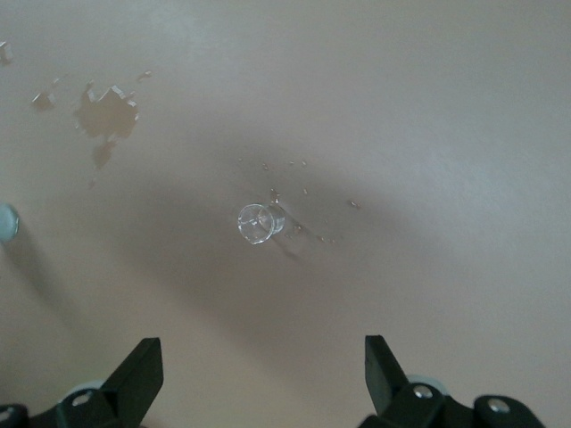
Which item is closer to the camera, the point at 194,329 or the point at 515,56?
the point at 515,56

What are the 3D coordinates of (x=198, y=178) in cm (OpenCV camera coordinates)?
(-13.8, -5.6, 53.3)

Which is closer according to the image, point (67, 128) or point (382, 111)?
point (382, 111)

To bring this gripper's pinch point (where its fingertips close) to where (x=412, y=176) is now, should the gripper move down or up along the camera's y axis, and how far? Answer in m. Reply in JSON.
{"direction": "up", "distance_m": 0.110}

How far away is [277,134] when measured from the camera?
0.490 meters

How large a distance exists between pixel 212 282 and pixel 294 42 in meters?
0.373

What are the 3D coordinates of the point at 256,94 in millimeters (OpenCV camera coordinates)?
(-44, -174, 494)

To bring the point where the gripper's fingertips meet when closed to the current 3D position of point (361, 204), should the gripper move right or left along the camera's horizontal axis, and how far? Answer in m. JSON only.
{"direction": "right", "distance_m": 0.111}

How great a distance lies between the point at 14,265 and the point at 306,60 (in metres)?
0.673

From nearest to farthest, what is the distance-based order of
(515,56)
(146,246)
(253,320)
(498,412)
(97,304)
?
(498,412)
(515,56)
(253,320)
(146,246)
(97,304)

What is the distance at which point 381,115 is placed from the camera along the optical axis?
0.447 metres

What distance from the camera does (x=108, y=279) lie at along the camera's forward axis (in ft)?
1.989

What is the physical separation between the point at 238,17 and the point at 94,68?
10.59 inches

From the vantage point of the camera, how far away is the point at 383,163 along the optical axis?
17.81 inches

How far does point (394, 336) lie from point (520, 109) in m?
0.324

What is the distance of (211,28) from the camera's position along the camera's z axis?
0.504 meters

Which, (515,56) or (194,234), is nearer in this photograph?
(515,56)

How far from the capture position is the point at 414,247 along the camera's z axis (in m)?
0.451

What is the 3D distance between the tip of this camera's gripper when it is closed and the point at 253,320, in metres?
0.381

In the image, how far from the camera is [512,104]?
40.3 centimetres

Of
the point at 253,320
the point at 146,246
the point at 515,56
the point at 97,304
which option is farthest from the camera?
the point at 97,304

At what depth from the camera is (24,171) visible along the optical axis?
0.640m

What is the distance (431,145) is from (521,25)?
16.2 centimetres

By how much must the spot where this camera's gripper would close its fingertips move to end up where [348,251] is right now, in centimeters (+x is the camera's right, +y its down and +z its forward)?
(9.5, -0.9, 31.3)

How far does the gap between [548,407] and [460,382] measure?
0.098 m

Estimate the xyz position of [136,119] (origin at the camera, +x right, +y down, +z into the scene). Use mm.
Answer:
(-244, -156, 557)

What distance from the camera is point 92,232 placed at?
60.6 centimetres
